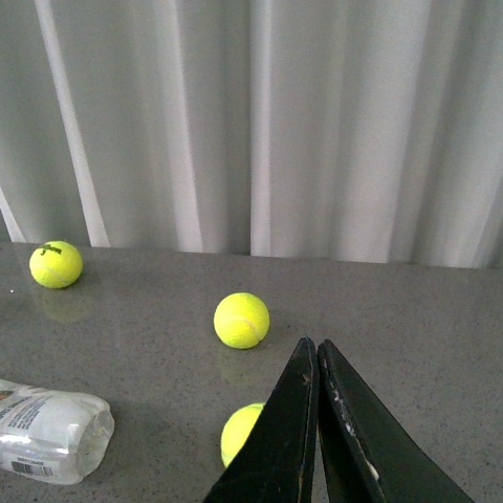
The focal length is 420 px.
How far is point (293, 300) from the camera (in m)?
0.60
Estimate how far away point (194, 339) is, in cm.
52.8
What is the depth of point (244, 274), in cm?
66.0
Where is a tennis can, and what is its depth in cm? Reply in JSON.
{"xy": [24, 428], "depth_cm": 33.4}
